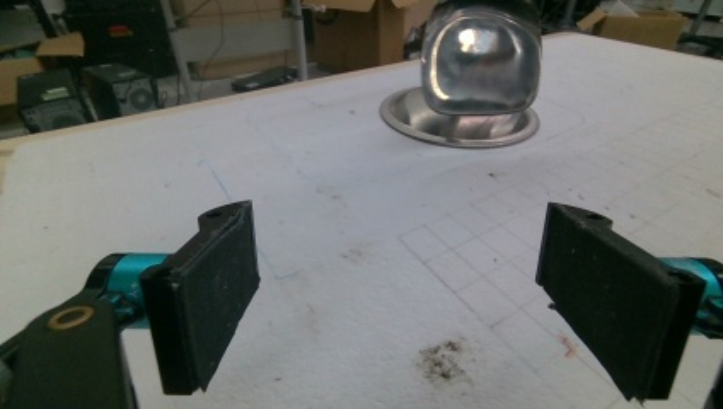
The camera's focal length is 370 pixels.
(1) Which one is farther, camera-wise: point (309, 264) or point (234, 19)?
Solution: point (234, 19)
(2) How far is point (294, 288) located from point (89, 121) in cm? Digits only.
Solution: 149.1
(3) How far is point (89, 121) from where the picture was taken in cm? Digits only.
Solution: 129.9
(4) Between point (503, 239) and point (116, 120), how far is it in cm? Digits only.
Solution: 35.6
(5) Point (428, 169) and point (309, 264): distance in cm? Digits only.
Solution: 12.4
